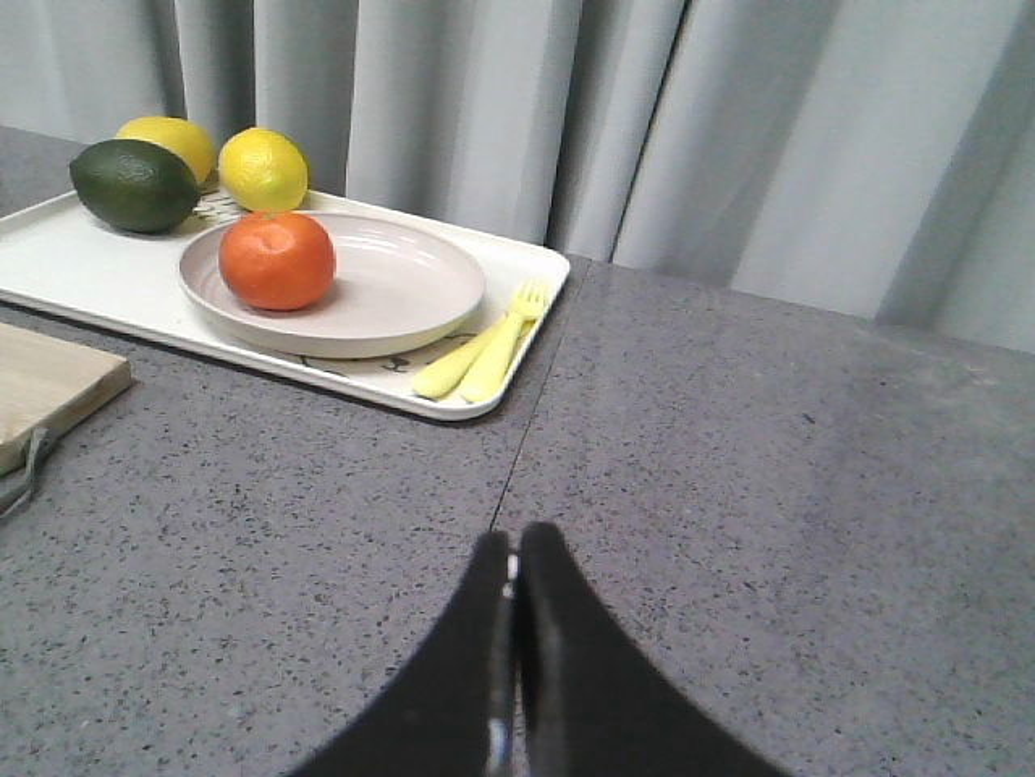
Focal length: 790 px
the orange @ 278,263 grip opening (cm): 7
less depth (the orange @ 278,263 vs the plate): orange
